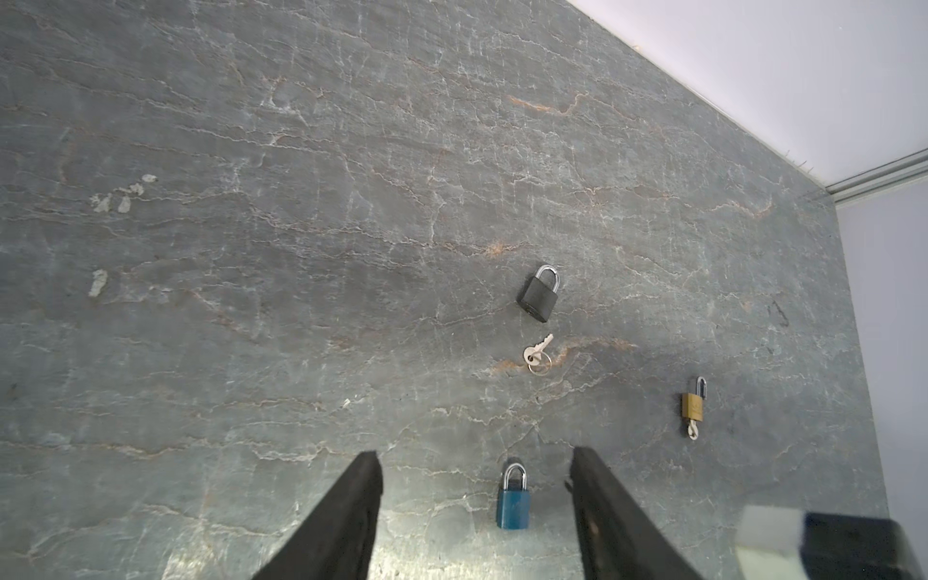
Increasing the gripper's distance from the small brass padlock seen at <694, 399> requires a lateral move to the left.
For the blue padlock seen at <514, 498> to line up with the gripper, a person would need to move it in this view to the left.
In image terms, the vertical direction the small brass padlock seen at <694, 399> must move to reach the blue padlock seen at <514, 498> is down.
